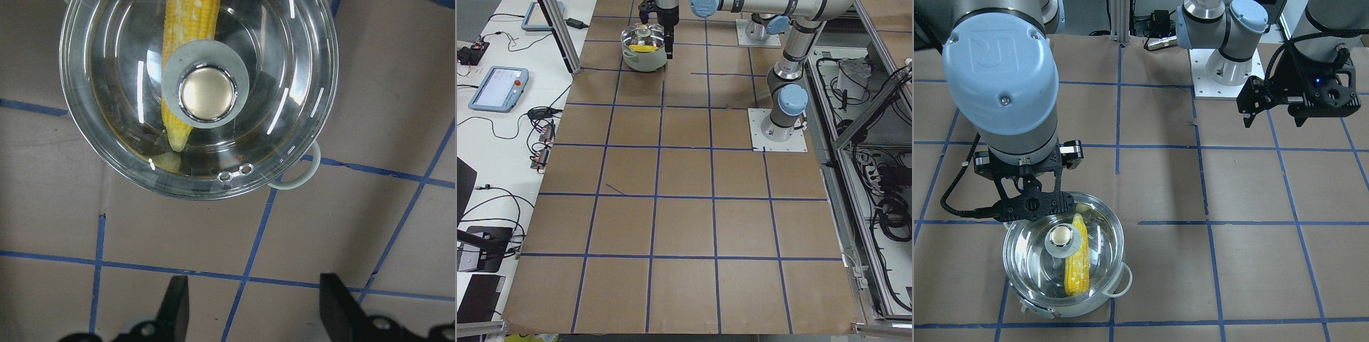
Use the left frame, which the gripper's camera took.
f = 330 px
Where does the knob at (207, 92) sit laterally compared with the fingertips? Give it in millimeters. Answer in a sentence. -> In the left-right direction, the knob at (207, 92) is displaced from the claw by 27 millimeters to the left.
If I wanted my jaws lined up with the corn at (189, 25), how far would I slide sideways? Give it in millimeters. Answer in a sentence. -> I need to move sideways to line up with the corn at (189, 25), and the move is 49 millimeters to the left.
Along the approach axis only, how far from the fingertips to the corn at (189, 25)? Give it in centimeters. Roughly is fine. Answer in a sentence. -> The corn at (189, 25) lies ahead of the gripper tips, along the gripper axis, by 16 centimeters.
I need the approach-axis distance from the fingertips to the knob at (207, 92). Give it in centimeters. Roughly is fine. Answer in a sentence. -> Only counting the approach direction, the knob at (207, 92) is forward of the fingertip plane by 8 centimeters.
